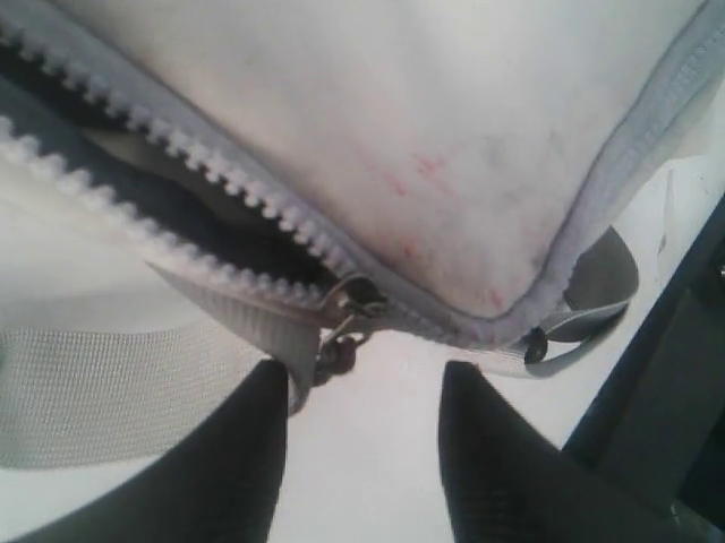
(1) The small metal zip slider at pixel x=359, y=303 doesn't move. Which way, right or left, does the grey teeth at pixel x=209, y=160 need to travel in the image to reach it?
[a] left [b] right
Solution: b
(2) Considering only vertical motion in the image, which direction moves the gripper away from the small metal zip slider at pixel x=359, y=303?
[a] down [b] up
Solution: a
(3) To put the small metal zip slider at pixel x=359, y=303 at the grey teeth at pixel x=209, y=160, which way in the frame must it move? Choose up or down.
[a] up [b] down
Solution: a
